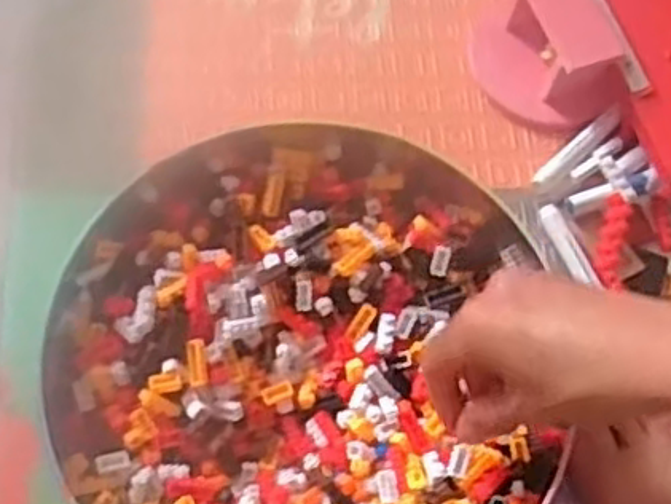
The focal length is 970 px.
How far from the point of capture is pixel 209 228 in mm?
496

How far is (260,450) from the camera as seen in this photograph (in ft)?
1.537

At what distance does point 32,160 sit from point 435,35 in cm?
25.7

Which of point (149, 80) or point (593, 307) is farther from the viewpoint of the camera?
point (149, 80)

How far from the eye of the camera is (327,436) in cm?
46.9

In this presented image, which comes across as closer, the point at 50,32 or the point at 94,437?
the point at 94,437

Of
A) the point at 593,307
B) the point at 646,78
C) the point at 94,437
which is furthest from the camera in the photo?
the point at 646,78

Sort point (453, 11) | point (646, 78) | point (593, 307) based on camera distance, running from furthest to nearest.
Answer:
1. point (453, 11)
2. point (646, 78)
3. point (593, 307)

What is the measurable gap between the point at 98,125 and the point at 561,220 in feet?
0.888

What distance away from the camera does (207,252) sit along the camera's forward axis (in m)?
0.483

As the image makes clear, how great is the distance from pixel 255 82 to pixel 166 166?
0.105 m

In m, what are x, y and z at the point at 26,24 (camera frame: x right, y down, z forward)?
(-0.186, -0.137, 0.578)

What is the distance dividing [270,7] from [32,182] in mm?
182

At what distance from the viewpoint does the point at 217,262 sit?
478 mm

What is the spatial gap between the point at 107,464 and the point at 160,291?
3.36 inches

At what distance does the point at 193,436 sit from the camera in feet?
1.496

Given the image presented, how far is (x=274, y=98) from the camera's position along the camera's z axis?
0.573 metres

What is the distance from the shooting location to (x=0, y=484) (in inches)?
18.53

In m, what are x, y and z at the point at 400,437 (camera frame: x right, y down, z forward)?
(0.031, 0.089, 0.465)

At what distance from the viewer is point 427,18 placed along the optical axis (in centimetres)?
61.2

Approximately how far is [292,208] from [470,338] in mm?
145

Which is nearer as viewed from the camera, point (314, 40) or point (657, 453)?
point (657, 453)

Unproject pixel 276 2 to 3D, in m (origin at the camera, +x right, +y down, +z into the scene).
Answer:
(-0.037, -0.156, 0.603)
